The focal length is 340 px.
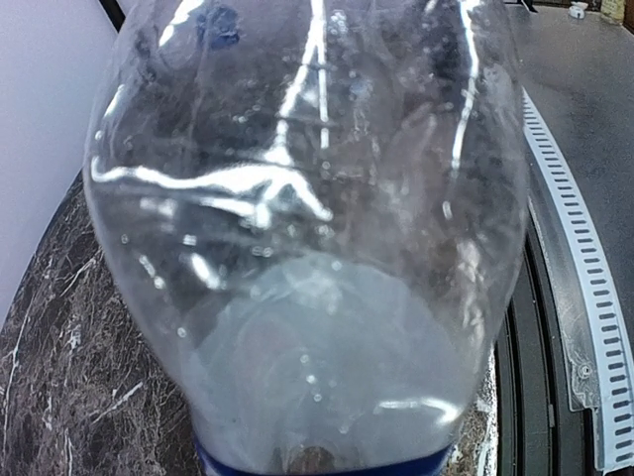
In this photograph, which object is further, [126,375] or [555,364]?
[126,375]

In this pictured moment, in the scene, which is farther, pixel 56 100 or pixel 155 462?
pixel 56 100

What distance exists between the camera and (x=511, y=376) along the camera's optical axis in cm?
21.2

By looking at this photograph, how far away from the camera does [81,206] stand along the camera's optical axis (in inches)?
20.25

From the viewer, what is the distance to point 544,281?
0.242m

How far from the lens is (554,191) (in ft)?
0.931

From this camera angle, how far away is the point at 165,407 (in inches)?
10.71

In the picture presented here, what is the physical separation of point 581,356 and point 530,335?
50 mm

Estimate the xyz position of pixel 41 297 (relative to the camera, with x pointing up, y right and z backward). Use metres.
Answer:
(-0.090, -0.420, -0.413)

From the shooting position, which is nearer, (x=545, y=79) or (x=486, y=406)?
(x=486, y=406)

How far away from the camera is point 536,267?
0.826 feet

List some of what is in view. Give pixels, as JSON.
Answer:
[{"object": "bottle", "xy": [307, 247]}]

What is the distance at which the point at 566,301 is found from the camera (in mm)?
225

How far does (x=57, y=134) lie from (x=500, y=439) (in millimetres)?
861

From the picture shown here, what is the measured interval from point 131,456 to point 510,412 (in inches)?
13.05

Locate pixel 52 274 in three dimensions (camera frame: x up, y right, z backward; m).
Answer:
(-0.055, -0.409, -0.435)

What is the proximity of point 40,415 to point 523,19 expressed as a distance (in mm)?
1062

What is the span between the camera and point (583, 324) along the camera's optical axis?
209 millimetres
